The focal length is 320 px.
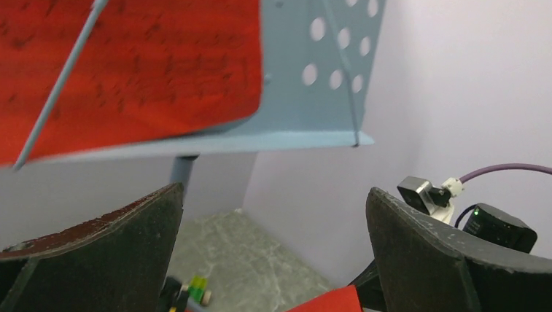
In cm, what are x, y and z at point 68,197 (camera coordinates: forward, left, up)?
(66.8, 43.4, -8.6)

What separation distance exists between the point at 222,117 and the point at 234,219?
0.83 meters

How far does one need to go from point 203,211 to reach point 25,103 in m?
0.86

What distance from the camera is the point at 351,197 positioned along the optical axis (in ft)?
2.83

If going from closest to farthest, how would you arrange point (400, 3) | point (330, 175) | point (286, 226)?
point (400, 3) < point (330, 175) < point (286, 226)

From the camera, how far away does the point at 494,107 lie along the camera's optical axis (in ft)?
2.12

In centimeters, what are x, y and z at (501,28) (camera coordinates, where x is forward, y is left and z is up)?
(63.0, -46.8, 26.5)

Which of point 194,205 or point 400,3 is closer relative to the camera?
point 400,3

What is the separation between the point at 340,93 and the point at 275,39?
0.11m

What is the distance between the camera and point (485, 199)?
2.174ft

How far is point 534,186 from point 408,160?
252 millimetres

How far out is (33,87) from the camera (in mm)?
159

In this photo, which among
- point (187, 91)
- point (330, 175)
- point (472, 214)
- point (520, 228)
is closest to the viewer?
point (187, 91)

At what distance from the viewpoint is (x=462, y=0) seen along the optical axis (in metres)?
0.67

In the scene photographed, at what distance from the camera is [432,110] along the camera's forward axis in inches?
28.47

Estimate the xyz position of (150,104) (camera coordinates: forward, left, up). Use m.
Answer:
(0.204, 0.080, 0.033)

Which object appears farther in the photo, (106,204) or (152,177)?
(152,177)

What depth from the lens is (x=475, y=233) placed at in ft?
1.25

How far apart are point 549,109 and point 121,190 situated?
3.051 feet

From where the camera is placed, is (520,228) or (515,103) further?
(515,103)

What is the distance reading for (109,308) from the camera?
9.0 centimetres

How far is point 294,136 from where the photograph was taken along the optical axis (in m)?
0.30

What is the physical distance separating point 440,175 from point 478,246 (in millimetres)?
721
